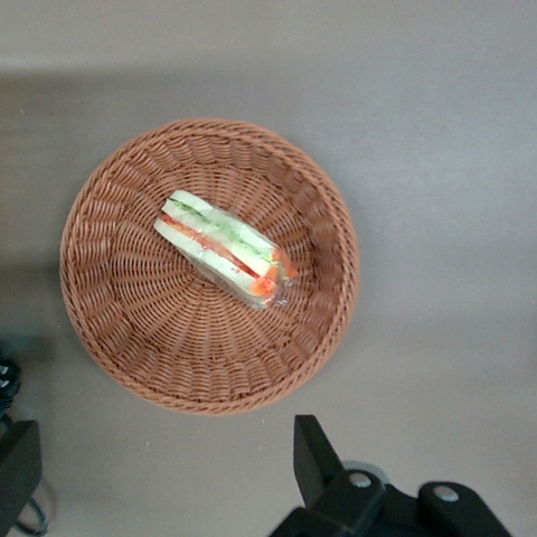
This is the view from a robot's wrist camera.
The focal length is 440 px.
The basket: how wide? 0.291 meters
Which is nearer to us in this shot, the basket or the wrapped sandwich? The wrapped sandwich
